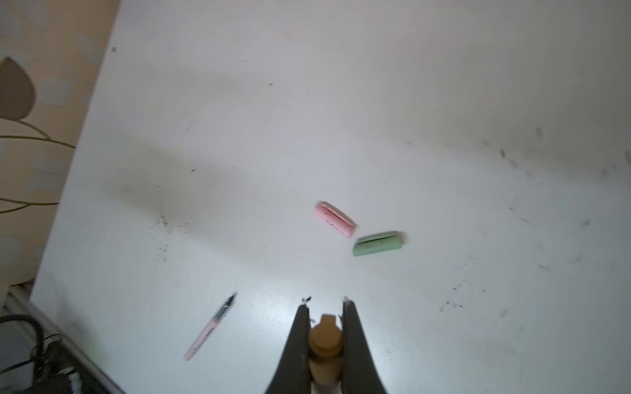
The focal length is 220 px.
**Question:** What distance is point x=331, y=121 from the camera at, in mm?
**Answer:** Maybe 307 mm.

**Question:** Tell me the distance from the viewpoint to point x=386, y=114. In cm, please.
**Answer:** Close to 28.3 cm.

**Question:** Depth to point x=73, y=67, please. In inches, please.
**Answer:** It's roughly 20.2 in from the lens.

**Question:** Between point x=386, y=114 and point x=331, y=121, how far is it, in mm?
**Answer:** Approximately 74 mm.

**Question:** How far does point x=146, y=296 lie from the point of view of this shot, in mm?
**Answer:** Depth: 377 mm.

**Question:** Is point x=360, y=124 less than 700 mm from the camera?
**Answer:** yep

